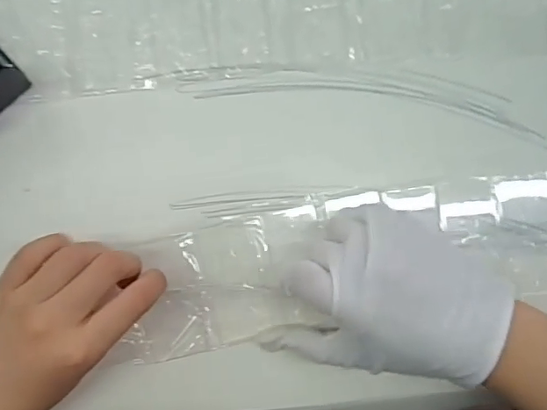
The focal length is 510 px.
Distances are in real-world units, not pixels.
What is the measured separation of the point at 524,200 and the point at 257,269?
0.19 meters

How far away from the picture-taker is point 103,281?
0.894 ft

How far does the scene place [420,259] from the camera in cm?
30.7

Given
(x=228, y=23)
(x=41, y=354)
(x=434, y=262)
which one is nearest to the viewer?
(x=41, y=354)

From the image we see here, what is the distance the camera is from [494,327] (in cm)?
29.5

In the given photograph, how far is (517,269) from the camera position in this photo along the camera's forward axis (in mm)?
364

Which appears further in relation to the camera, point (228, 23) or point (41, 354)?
point (228, 23)

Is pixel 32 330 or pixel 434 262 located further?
pixel 434 262

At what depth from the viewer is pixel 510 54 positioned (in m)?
0.37

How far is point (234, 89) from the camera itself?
35.4 cm

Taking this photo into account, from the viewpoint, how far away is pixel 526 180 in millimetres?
371

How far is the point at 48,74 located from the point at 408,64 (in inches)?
9.94

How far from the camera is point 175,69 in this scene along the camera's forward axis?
347mm

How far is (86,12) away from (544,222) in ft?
1.15

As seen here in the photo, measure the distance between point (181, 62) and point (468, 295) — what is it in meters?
0.24

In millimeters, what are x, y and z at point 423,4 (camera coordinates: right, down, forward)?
(107, -144, 373)

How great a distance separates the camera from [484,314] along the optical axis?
11.70 inches

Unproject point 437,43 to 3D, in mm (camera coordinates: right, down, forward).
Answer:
(116, -115, 370)

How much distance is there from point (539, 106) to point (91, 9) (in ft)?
1.06

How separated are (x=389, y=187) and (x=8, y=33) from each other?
11.20 inches

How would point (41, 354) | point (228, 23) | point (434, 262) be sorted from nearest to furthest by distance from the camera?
point (41, 354) → point (434, 262) → point (228, 23)

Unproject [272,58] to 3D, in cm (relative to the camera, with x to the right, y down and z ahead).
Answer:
(-0.1, -10.3, 35.6)

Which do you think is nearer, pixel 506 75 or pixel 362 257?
pixel 362 257
